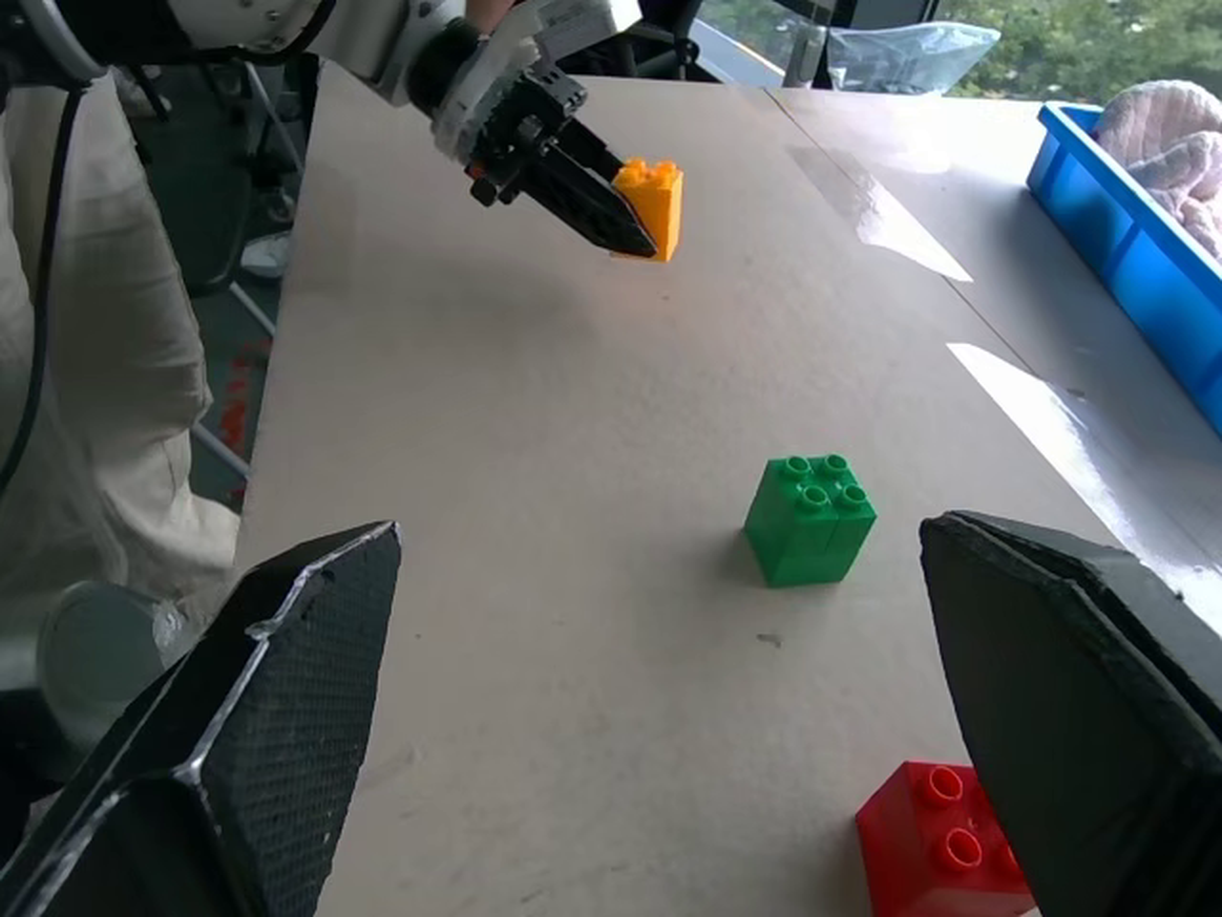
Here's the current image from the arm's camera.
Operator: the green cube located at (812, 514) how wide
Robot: About 4.8 centimeters.
